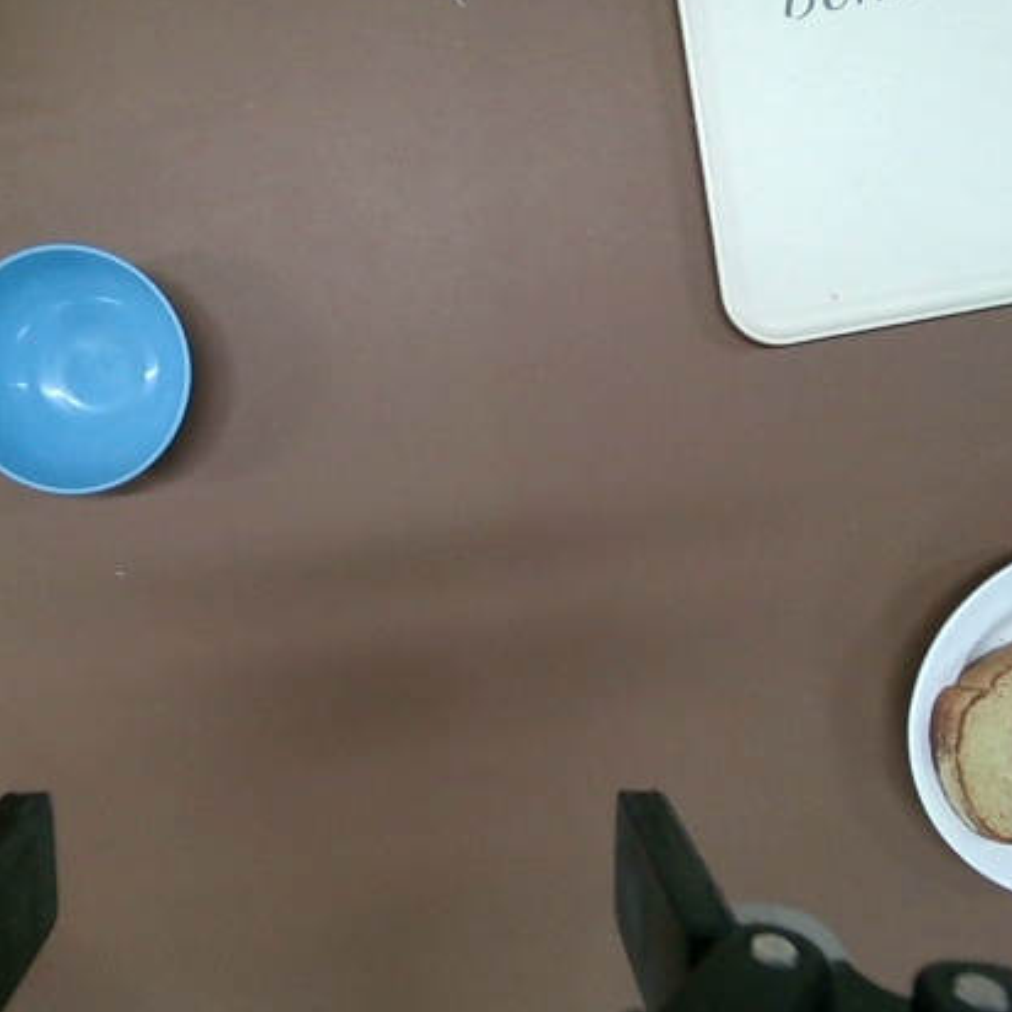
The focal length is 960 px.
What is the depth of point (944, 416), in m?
0.549
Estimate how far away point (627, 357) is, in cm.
55.2
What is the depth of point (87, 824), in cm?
58.9
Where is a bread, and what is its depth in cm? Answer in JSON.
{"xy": [976, 718], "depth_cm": 51.8}
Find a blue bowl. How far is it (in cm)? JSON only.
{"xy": [65, 350], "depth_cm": 55.0}
